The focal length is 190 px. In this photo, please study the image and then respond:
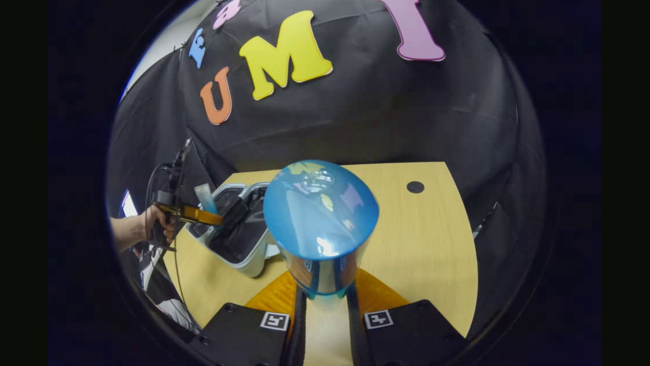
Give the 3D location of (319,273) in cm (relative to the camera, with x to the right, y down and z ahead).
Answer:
(-0.2, 3.7, 6.2)

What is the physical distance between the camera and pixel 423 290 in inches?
10.69

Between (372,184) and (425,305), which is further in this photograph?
(372,184)

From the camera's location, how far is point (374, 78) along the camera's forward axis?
0.52 metres

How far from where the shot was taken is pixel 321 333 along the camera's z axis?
244 millimetres

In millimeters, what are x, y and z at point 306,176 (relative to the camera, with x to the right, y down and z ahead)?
(-7, -3, 71)

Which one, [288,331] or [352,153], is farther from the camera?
[352,153]

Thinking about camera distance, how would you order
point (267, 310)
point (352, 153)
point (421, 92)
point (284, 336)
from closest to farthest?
point (284, 336)
point (267, 310)
point (421, 92)
point (352, 153)

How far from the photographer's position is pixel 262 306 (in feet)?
0.26

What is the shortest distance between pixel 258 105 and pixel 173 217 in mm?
611

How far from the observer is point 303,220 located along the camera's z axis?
6.0 cm

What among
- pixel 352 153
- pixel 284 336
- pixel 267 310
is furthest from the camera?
pixel 352 153

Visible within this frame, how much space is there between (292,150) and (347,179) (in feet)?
2.48

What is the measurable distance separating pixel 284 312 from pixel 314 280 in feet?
0.12

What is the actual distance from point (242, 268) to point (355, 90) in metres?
0.67

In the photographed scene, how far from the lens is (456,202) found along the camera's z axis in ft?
1.41

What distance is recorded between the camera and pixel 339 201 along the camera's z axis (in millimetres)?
63

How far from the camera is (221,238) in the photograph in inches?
17.23

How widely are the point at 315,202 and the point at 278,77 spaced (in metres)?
0.72

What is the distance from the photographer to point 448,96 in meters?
0.47

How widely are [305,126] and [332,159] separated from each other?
0.611ft

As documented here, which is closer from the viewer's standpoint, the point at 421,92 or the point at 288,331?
the point at 288,331

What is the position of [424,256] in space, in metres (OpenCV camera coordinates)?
(0.217, 0.172, 0.338)
